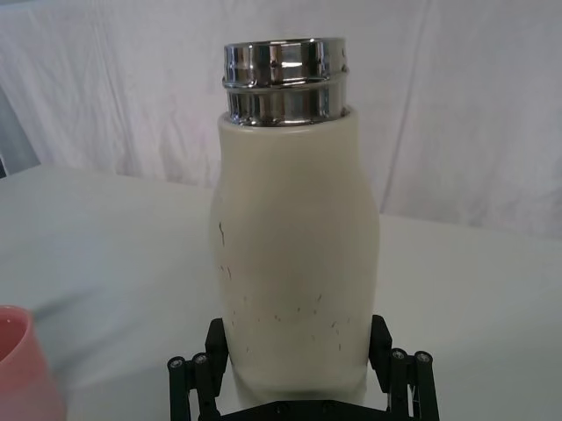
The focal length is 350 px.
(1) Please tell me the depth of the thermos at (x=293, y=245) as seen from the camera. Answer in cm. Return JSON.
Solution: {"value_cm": 11.6}
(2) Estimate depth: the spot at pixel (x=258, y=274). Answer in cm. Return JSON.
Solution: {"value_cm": 12.3}
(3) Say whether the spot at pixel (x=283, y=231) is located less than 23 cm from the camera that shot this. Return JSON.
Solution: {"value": true}
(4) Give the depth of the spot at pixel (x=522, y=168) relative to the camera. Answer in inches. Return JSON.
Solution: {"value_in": 16.9}
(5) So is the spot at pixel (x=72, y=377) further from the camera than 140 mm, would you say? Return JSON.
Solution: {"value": true}
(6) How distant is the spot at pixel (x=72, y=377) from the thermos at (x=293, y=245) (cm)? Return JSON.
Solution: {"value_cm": 25.4}
